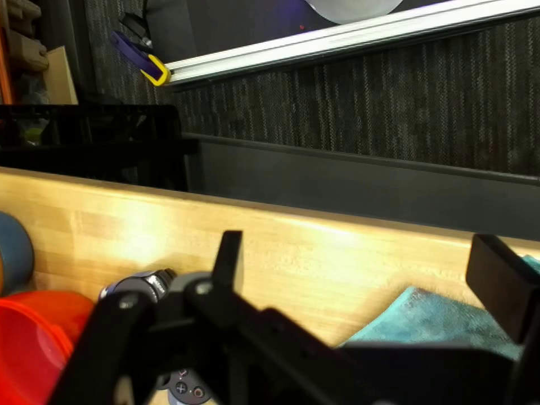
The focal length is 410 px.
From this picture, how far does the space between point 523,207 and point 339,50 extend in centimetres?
91.3

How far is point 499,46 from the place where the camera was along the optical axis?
43.76 inches

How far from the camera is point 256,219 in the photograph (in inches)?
15.16

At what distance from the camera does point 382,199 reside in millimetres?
1287

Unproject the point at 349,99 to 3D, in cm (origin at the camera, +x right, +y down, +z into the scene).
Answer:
(24.6, -31.9, 127.6)

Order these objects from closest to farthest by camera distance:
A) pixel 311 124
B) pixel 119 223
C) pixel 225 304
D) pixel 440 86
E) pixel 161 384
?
pixel 225 304, pixel 161 384, pixel 119 223, pixel 440 86, pixel 311 124

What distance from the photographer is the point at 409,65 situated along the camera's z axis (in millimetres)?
1198

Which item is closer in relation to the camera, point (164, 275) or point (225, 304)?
point (225, 304)

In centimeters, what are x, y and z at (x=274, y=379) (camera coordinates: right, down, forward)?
(0.1, 3.5, 8.3)

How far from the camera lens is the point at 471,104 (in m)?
1.160

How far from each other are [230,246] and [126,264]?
33.5cm

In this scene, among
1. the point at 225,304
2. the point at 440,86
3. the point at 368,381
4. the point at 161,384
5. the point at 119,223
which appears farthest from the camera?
the point at 440,86

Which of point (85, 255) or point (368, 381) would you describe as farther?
point (85, 255)

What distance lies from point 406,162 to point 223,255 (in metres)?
1.197

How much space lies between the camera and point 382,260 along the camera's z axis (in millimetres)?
353

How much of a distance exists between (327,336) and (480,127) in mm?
1014

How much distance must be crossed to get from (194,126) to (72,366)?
1.445m

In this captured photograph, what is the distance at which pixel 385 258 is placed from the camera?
0.352 metres

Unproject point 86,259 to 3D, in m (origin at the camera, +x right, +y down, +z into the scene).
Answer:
(-0.200, 0.063, 0.457)

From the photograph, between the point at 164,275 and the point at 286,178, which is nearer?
the point at 164,275

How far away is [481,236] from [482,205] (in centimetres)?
117.9

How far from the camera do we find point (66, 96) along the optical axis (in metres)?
1.432

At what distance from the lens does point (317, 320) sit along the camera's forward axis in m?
0.380
